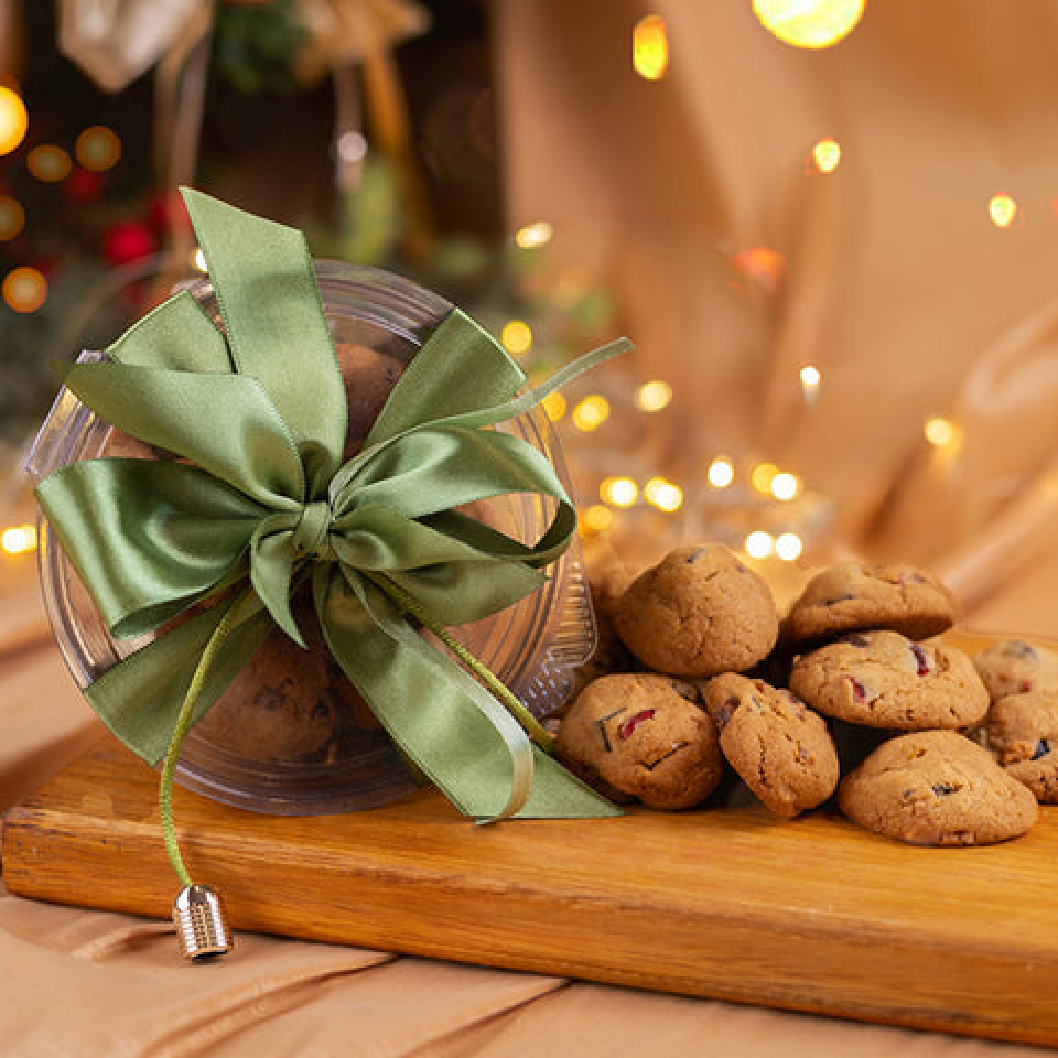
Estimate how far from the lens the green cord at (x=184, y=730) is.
Looks like 0.495 m.
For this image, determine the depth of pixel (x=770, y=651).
Roughly 0.524 m.
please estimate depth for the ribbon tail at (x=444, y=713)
Close to 0.504 m.
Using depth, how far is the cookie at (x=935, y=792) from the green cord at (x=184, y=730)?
The distance is about 0.176 m.
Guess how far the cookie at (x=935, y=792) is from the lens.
Approximately 0.487 m.
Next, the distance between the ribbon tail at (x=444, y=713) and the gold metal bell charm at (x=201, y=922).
Straight line: 0.075 m.
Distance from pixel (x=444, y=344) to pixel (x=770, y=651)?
Roughly 0.111 m in a straight line.
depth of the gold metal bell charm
I'd estimate 0.488 m.
